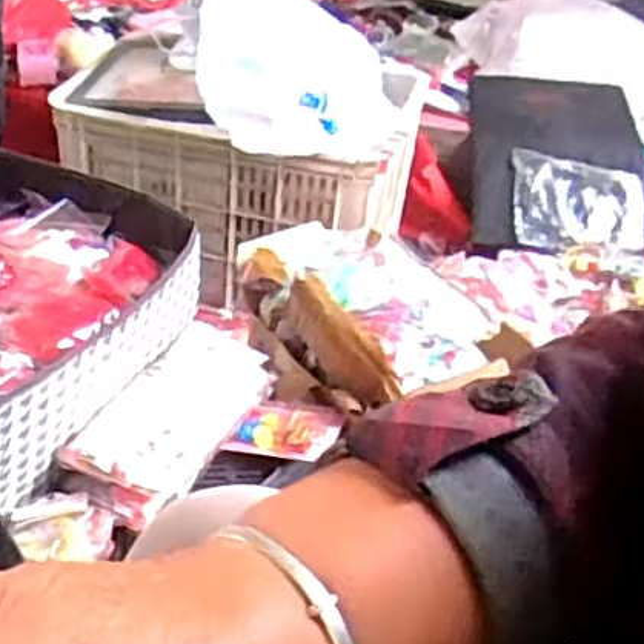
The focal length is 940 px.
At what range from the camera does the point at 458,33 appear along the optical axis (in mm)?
1847

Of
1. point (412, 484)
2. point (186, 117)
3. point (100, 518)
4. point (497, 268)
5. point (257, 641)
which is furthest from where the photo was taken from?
point (497, 268)

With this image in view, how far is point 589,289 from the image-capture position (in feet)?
4.892

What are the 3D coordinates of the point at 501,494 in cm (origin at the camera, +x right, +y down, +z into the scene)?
(5.2, 5.0, 28.2)

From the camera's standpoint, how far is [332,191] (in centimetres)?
131.8

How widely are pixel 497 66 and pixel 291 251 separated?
89.3 centimetres

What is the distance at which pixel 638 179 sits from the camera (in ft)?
5.276

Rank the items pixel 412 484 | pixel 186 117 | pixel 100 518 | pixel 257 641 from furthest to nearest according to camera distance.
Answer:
1. pixel 186 117
2. pixel 100 518
3. pixel 412 484
4. pixel 257 641

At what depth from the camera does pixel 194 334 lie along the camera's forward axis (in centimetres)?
94.4

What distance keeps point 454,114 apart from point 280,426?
0.899 m

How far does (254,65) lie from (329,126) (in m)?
0.137

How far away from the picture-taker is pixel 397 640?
0.823 ft

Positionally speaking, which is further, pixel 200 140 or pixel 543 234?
pixel 543 234

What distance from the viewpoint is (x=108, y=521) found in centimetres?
79.1

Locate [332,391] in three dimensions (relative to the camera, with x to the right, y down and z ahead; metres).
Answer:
(0.010, 0.071, 0.971)

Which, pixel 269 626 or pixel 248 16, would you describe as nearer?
pixel 269 626

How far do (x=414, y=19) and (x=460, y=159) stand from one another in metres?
0.420

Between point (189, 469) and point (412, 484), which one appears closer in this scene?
point (412, 484)

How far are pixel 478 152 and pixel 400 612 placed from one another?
59.80 inches

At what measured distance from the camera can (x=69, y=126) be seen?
134.9 centimetres

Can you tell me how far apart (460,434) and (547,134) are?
1449mm

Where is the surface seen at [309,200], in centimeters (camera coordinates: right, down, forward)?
(-2.0, -17.3, 135.6)

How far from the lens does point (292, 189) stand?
1.368 metres
